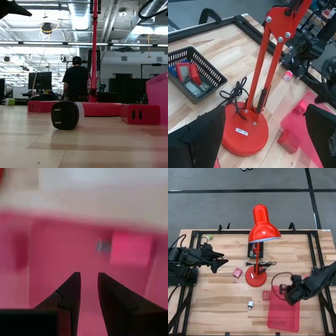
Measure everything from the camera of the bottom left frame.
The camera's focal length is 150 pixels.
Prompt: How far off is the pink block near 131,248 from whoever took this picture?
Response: 15.3cm

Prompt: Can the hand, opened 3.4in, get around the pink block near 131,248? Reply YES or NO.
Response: YES

